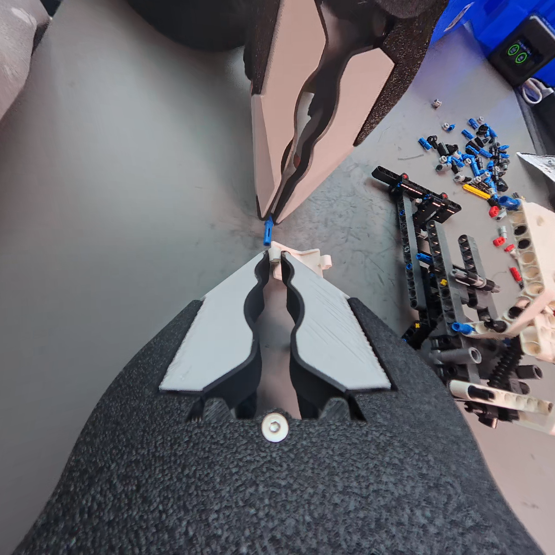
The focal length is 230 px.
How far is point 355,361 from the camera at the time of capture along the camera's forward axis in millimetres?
71

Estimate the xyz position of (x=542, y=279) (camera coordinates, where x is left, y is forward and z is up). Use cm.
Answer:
(-12.1, 10.6, -0.1)

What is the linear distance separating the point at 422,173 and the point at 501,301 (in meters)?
0.153

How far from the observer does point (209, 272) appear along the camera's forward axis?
0.146 metres

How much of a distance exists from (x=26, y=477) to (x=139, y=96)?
220 mm

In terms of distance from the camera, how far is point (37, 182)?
0.420 ft

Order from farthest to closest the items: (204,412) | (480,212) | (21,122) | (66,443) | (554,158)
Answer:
1. (554,158)
2. (480,212)
3. (21,122)
4. (66,443)
5. (204,412)

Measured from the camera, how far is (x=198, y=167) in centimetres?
16.3

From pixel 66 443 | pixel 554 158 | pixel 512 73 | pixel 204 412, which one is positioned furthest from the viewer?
pixel 512 73

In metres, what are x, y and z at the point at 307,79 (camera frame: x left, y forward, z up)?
(-0.015, 0.116, 0.099)

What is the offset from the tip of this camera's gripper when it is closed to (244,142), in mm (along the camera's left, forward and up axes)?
(26, 29, 91)

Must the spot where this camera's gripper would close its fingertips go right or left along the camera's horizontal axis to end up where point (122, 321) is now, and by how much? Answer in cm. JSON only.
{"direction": "left", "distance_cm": 8.2}

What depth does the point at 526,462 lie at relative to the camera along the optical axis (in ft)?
0.613

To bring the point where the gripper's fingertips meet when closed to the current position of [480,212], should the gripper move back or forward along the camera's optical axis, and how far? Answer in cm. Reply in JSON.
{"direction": "forward", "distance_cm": 11.2}

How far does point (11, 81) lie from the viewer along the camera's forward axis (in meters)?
0.124

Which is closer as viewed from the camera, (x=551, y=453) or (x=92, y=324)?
(x=92, y=324)

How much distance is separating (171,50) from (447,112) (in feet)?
1.079

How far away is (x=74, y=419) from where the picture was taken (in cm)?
10.7

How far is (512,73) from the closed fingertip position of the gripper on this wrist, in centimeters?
56.2

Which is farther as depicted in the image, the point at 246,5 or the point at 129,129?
the point at 246,5

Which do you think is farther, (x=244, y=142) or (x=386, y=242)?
(x=386, y=242)

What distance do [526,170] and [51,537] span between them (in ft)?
1.723

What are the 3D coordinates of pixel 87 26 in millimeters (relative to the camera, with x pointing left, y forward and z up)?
(134, 163, 176)

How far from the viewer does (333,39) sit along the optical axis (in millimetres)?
124

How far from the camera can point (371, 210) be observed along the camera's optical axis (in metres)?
0.208

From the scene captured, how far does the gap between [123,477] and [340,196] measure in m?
0.207
